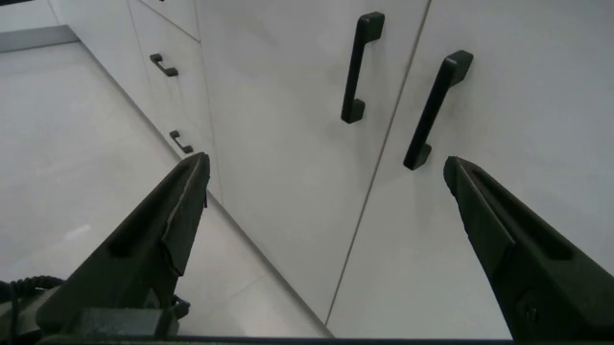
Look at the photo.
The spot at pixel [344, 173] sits 39.3 cm from the camera.
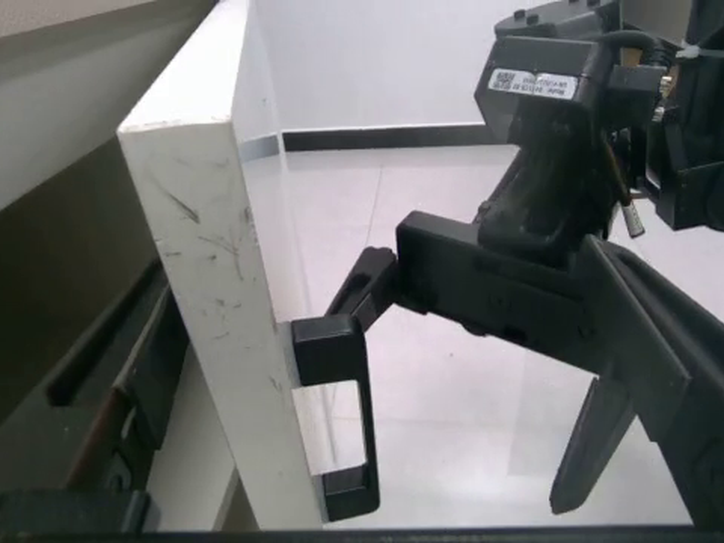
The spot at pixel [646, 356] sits 9.1 cm from the camera.
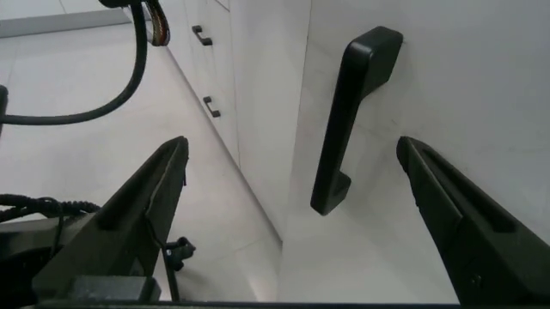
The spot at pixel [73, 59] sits 145.4 cm from the camera.
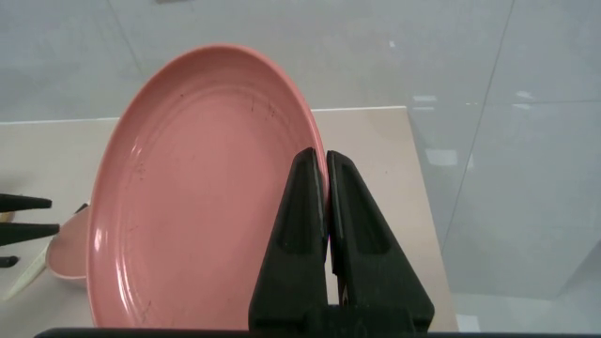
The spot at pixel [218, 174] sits 17.2 cm from the camera.
